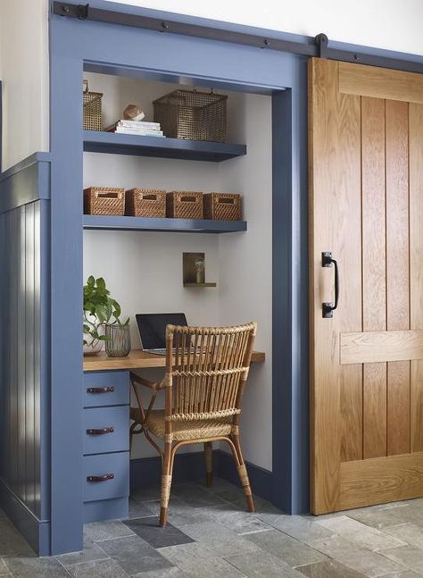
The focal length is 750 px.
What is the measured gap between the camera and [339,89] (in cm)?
369

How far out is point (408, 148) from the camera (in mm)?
3891

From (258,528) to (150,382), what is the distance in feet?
2.77

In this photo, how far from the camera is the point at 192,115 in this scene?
4.12 m

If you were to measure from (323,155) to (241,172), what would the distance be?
2.14 feet

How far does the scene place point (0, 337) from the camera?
153 inches

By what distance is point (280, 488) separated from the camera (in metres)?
3.73

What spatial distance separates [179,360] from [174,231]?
109cm

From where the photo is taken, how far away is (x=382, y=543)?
3.25 m

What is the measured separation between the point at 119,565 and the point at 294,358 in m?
1.26

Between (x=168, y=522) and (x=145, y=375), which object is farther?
(x=145, y=375)

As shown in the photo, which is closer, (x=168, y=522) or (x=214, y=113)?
(x=168, y=522)

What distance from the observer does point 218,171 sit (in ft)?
14.6

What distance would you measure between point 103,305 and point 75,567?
128cm

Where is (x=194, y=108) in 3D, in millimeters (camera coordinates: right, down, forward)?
(-96, -992, 4133)

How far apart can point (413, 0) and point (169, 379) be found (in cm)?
235

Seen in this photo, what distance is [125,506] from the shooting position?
3.60m

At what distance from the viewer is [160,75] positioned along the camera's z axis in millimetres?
3420

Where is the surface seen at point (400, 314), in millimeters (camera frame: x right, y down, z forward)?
(969, 133, 3855)

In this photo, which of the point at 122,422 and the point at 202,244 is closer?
the point at 122,422

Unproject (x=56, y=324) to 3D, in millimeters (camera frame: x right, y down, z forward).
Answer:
(-645, 149, 3131)
